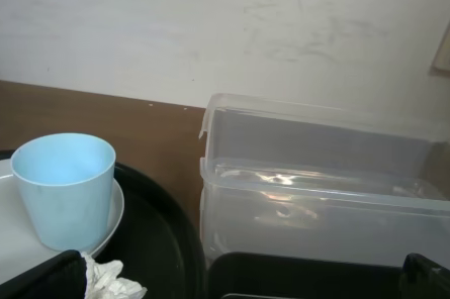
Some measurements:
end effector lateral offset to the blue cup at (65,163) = left: 16.1 cm
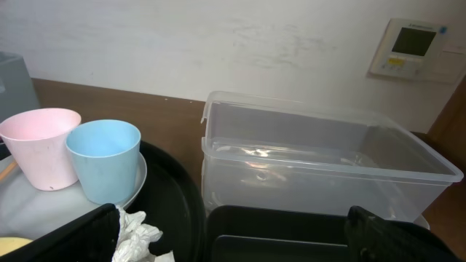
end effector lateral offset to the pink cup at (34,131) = left: 24.6 cm
